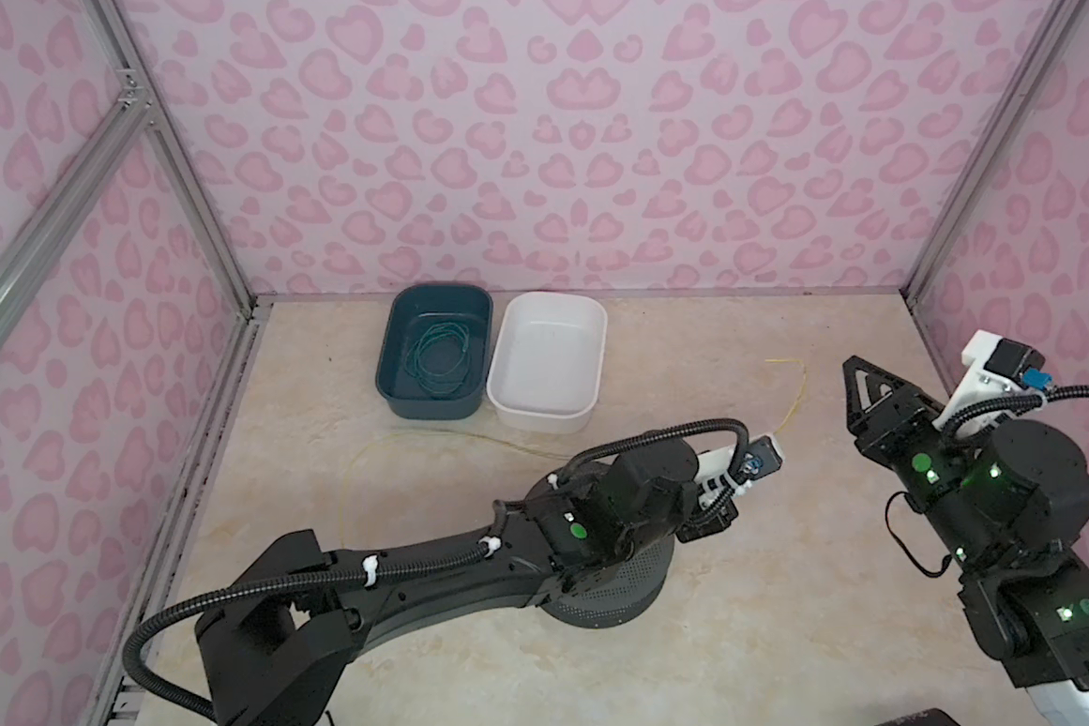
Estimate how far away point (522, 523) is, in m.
0.573
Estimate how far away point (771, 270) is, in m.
1.234
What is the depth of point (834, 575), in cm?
91.1
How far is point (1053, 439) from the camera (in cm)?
48.4
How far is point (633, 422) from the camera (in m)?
1.065
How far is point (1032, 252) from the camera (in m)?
0.987
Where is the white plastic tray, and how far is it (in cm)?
(548, 358), 116.0 cm
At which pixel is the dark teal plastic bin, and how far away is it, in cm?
(435, 359), 116.3 cm
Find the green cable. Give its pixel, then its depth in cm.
(442, 385), 109.3 cm
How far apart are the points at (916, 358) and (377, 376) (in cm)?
86.8
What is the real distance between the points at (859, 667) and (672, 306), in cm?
61.6
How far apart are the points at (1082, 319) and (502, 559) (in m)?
0.838
